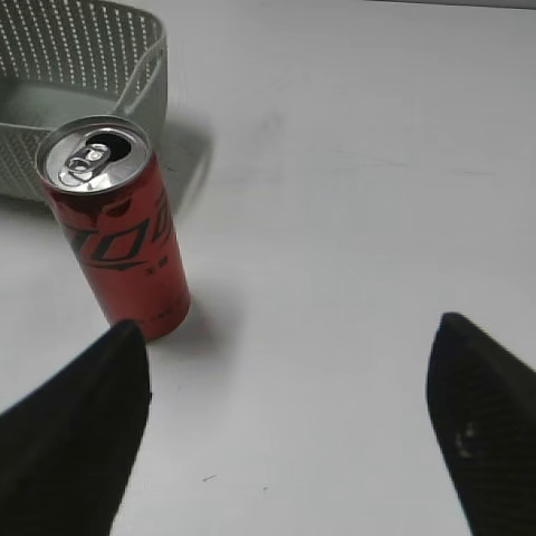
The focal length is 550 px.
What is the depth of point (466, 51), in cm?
56.6
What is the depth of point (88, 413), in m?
0.087
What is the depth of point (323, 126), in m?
0.490
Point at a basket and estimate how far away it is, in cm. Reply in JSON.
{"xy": [49, 77], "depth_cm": 49.3}
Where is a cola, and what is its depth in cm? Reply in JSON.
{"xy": [116, 223], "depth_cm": 26.3}
